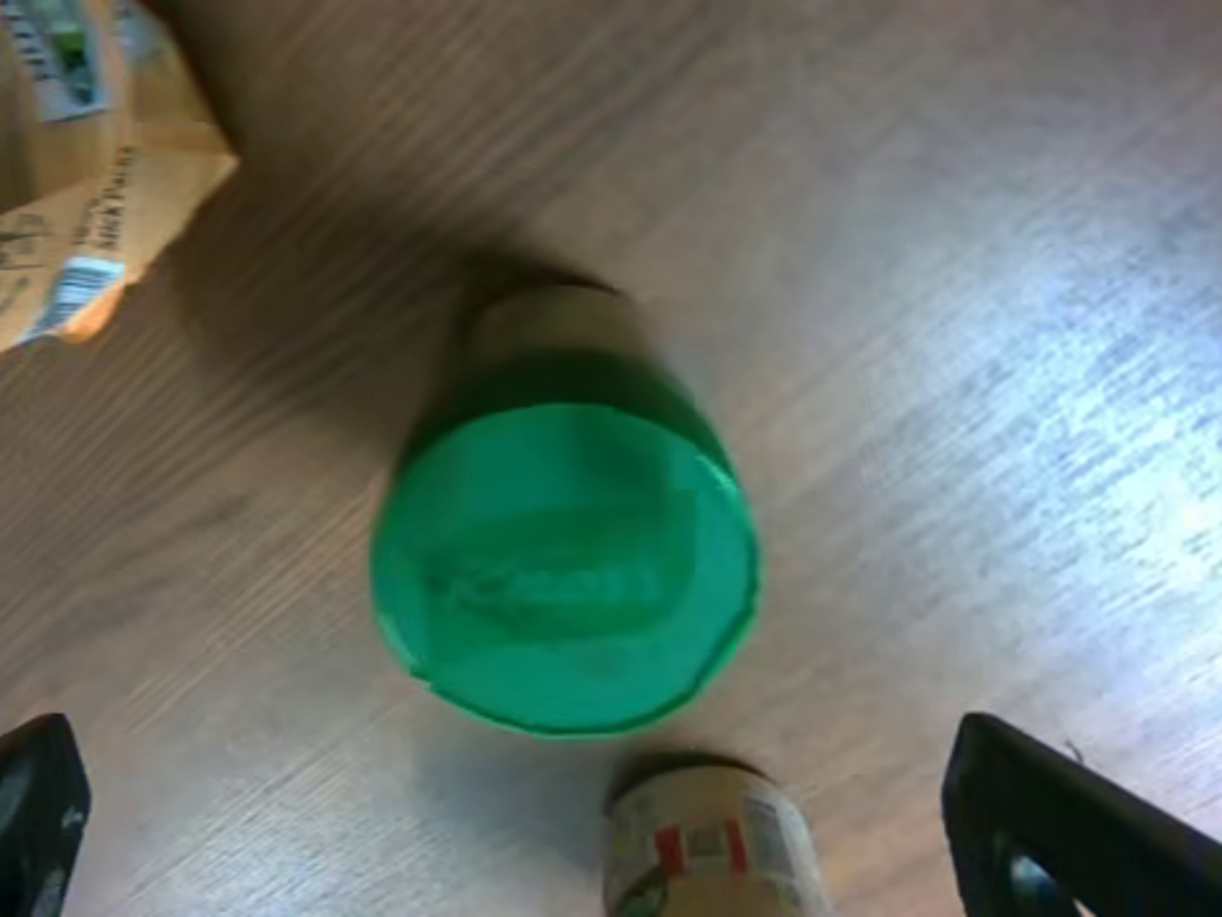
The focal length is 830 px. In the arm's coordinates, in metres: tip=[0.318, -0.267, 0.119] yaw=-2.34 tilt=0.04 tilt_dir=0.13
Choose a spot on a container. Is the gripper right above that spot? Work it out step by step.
Container: pixel (563, 533)
Where the gripper would land: (534, 562)
Offset right in the picture ≈ 0.004 m
Offset up in the picture ≈ 0.006 m
Picture right, in the arm's axes = (cos(yaw), sin(yaw)) = (cos(-2.34), sin(-2.34)) = (-0.696, -0.718)
Picture up, in the arm's axes = (-sin(yaw), cos(yaw)) = (0.718, -0.696)
Move = offset right × picture right + offset up × picture up = 0.004 × (-0.696, -0.718) + 0.006 × (0.718, -0.696) = (0.002, -0.007) m
Goal = tip + move = (0.318, -0.267) + (0.002, -0.007) = (0.320, -0.274) m
Length of the move = √(0.002² + (-0.007)²) = 0.007 m
Lined up (within 0.02 m)? 0.007 < 0.02, so yes
